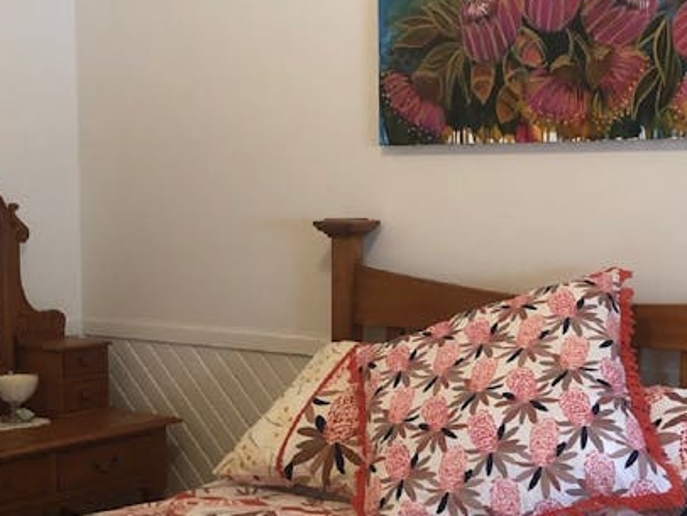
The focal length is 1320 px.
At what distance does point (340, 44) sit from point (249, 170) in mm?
426

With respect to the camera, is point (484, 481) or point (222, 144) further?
point (222, 144)

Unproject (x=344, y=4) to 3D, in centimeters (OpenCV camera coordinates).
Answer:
(0, -61, 325)

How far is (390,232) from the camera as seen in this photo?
3.19 metres

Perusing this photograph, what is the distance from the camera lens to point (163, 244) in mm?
3660

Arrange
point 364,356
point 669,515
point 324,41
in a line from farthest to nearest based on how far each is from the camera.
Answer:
point 324,41 → point 364,356 → point 669,515

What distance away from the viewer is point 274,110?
3398mm

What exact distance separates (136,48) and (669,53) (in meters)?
1.59

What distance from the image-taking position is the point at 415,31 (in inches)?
121

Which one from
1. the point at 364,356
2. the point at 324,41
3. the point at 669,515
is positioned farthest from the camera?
the point at 324,41

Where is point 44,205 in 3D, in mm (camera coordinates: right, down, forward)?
(-831, -144, 3730)

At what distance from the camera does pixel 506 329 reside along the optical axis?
2534 millimetres

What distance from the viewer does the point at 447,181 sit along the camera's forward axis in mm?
3073

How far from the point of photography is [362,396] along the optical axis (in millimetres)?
2709

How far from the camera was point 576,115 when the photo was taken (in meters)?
2.82

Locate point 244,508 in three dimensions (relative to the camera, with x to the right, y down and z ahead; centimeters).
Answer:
(-21, 53, 276)

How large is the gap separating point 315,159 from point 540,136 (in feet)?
2.21

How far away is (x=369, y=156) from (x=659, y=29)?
0.82 meters

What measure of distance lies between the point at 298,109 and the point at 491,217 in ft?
2.08

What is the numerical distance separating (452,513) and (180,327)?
144cm

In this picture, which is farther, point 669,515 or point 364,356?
point 364,356

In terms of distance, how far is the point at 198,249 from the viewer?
11.7 feet

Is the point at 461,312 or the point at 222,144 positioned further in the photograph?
the point at 222,144
